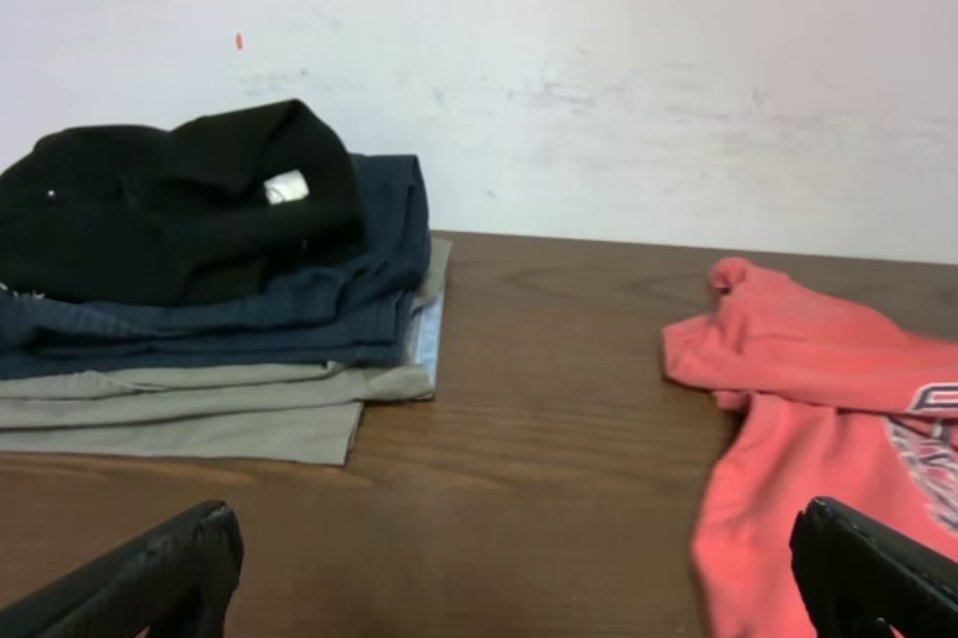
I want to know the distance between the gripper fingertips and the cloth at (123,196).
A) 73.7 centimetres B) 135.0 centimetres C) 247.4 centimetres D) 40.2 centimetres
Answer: D) 40.2 centimetres
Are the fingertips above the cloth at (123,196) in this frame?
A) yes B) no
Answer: B) no
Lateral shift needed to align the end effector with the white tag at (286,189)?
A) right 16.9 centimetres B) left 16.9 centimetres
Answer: B) left 16.9 centimetres
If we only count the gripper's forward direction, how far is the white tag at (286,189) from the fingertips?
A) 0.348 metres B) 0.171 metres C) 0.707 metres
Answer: A) 0.348 metres
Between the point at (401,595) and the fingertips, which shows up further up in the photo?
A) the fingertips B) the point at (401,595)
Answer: A) the fingertips
